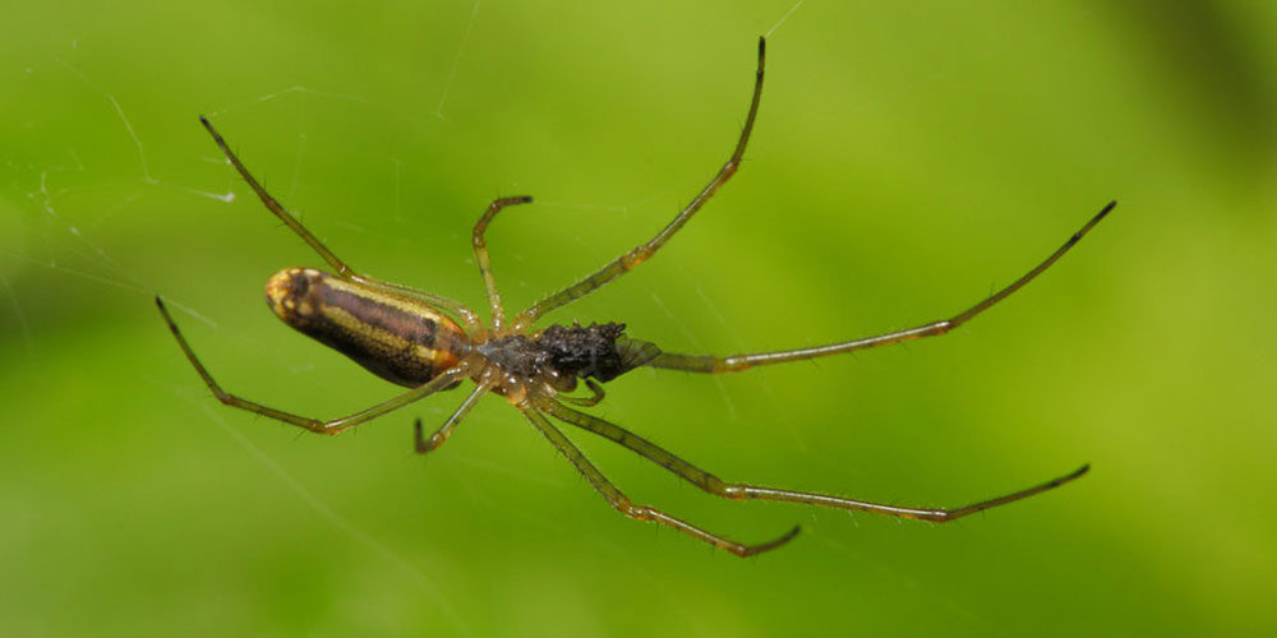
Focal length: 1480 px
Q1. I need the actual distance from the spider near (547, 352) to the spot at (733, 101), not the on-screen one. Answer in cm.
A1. 0.9 cm.

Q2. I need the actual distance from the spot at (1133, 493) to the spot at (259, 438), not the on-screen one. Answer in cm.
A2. 2.5 cm.

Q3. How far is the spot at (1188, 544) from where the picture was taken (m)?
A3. 0.043 m.

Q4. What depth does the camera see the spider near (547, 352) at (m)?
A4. 0.045 m.

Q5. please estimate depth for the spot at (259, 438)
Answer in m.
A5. 0.041 m.

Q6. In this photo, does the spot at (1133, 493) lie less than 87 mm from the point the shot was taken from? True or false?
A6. True.

